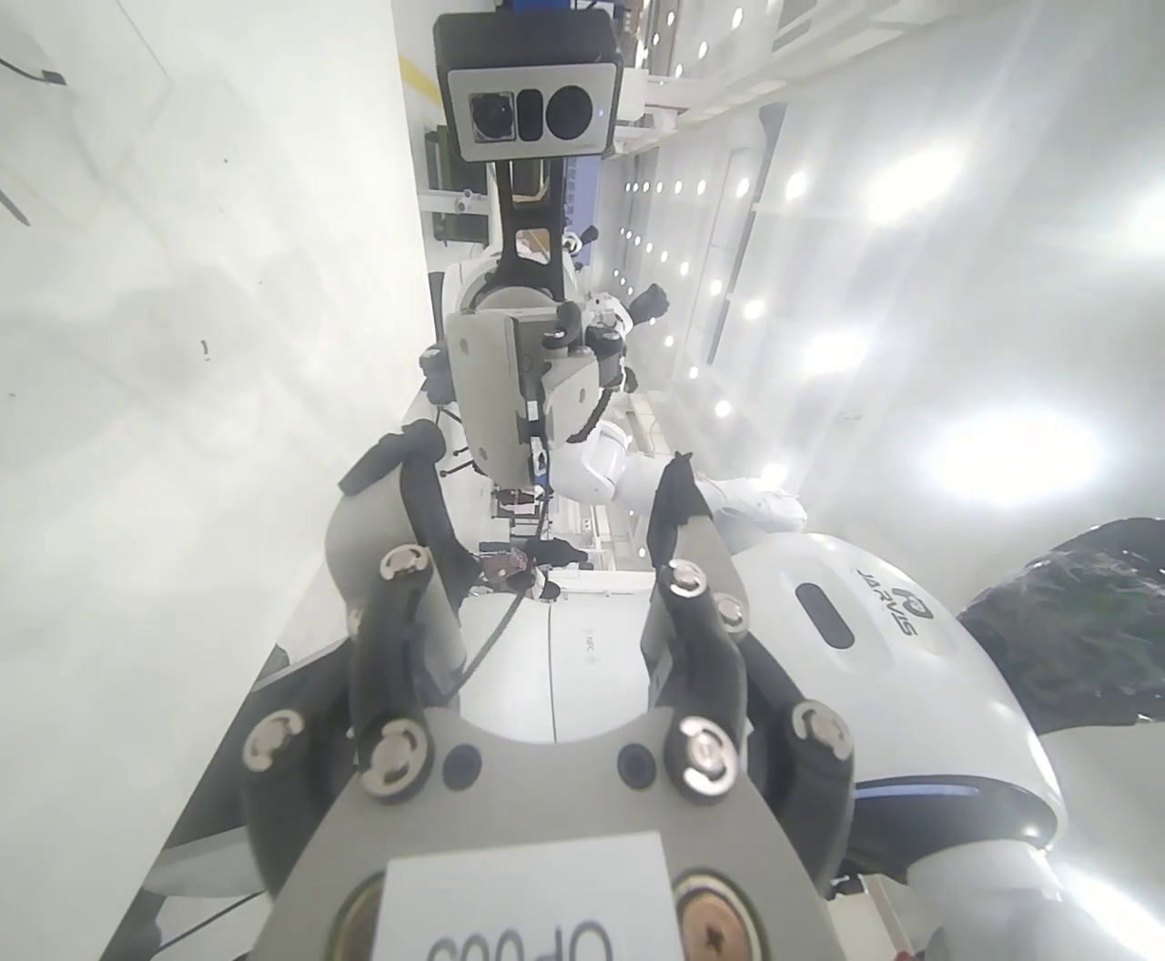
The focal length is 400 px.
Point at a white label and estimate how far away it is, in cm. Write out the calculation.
Pixel: (596, 899)
Edge pixels: (382, 896), (672, 896)
Span in pixels = 672 - 382 = 290 px
Actual span ≈ 3.5 cm
Depth = focal length · actual span / span in pixels = 400 · 3.5 / 290 = 4.8 cm
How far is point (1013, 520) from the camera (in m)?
3.185
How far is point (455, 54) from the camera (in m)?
0.140
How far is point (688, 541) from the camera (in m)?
0.099
